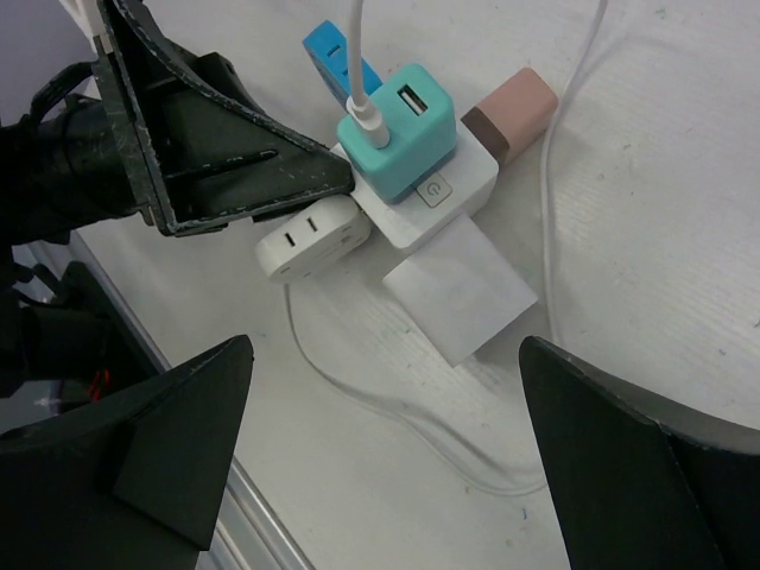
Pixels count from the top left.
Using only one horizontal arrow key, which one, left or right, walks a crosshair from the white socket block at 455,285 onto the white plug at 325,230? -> left
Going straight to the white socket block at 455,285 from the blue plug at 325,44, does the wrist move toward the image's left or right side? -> right
